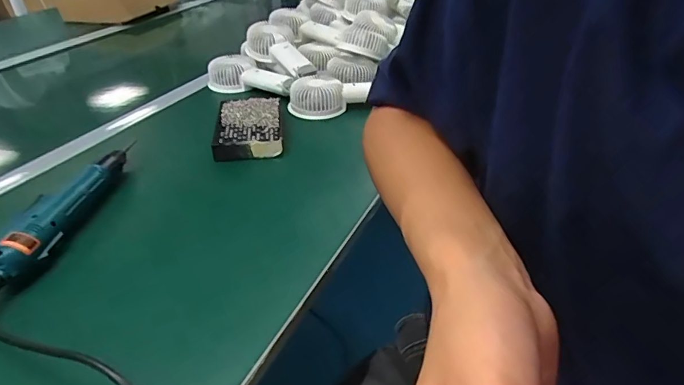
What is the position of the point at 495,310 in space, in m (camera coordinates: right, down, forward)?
(0.063, 0.048, 0.183)

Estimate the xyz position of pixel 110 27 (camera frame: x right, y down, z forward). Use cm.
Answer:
(-54.7, -39.0, 105.0)

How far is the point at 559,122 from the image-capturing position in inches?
9.00

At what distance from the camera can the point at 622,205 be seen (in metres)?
0.216

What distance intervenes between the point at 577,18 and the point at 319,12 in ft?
2.422

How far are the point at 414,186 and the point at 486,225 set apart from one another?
0.220ft

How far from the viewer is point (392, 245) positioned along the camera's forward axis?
491mm

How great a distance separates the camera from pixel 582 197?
0.230 m

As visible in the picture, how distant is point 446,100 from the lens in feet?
0.998

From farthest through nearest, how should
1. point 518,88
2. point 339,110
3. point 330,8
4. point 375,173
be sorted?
point 330,8 > point 339,110 > point 375,173 > point 518,88

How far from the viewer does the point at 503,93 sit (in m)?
0.258

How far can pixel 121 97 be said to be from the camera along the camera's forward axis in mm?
2374

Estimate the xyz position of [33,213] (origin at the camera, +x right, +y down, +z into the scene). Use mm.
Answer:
(-292, 20, 421)

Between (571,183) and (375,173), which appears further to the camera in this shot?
(375,173)

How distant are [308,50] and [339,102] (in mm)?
187

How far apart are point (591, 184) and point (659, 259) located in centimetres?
4.6

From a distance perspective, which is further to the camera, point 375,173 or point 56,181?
point 56,181

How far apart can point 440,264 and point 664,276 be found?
10.6cm

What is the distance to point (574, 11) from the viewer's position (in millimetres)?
210

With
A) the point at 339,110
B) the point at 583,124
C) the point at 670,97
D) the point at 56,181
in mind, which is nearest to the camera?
the point at 670,97

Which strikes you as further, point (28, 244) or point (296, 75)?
point (296, 75)

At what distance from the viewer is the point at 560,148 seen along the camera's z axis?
9.18 inches

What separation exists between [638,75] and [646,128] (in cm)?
2.4
